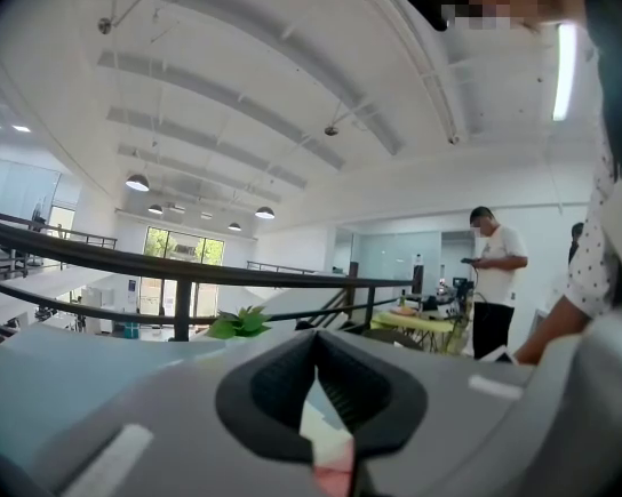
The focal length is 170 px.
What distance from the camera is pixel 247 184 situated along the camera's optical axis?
580.6 cm

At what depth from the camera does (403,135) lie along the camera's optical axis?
290.7 cm

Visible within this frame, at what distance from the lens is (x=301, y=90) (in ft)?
7.760

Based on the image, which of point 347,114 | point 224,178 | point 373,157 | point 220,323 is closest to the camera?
point 220,323

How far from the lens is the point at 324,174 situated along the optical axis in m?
5.098

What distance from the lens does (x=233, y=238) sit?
22.362 ft

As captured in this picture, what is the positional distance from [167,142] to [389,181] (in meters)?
5.872

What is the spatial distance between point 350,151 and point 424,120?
6.219 feet

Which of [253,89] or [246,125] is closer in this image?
[253,89]

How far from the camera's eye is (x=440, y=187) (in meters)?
2.653

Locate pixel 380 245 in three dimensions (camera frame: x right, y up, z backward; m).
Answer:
(2.297, 0.109, -5.481)

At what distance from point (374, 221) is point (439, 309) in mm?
2853

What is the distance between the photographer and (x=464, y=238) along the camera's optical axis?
158.42 inches

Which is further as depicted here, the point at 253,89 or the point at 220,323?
the point at 253,89

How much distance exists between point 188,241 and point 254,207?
314.3 centimetres

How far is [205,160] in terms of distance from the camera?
4.439 m

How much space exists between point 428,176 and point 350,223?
6.889 feet

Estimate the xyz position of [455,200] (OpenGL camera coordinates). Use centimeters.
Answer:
(254.9, 84.0, -243.4)

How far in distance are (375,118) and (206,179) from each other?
17.211ft

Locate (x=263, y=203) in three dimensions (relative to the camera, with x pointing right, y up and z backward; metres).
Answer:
(-1.998, 1.875, -6.982)

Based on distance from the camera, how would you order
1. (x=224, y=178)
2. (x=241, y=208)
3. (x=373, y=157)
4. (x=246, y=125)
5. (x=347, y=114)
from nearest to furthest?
(x=347, y=114), (x=246, y=125), (x=373, y=157), (x=224, y=178), (x=241, y=208)

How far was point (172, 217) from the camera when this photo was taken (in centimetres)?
575.0
